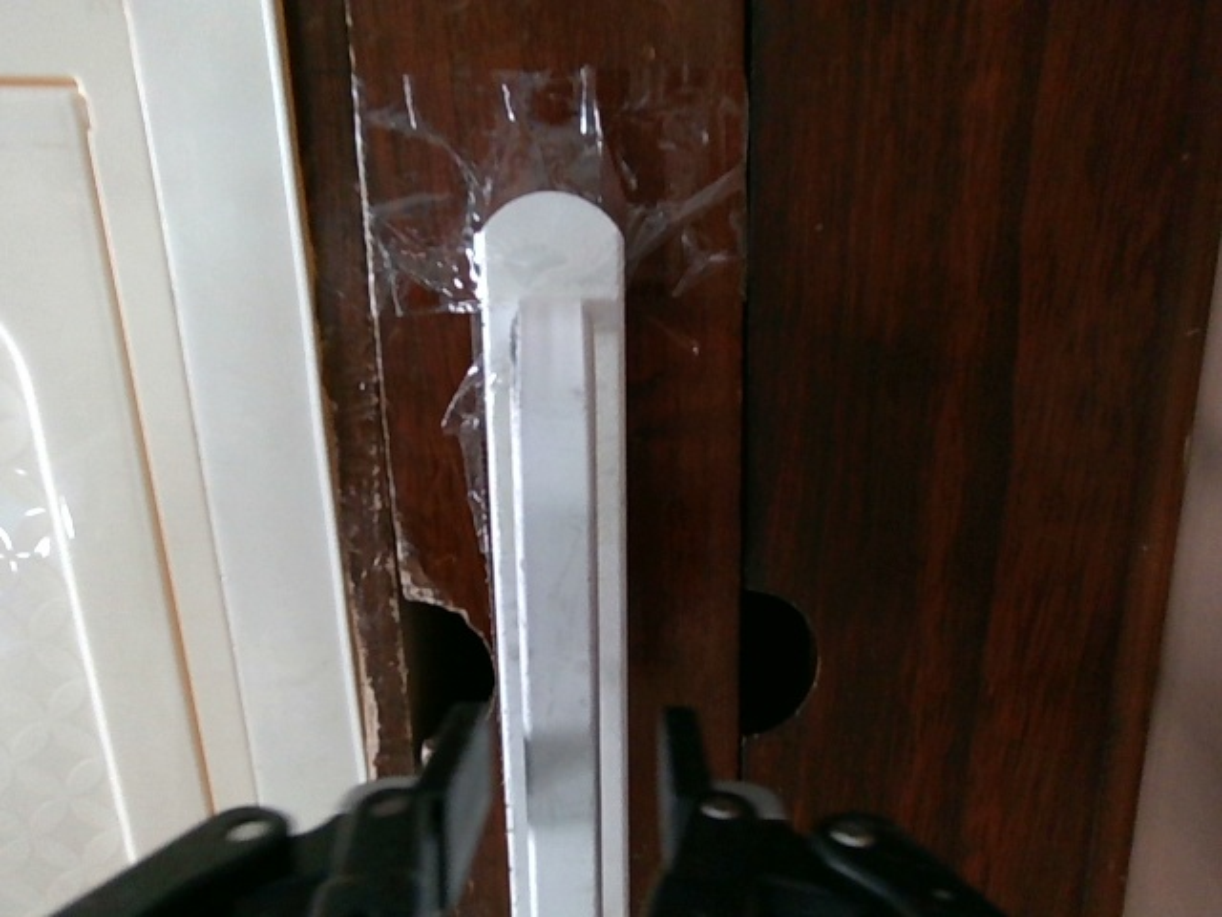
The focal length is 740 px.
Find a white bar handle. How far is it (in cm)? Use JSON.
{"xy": [554, 572], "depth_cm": 13.0}
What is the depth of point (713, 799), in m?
0.117
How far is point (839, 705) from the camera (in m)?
0.193
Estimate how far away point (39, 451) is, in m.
0.163
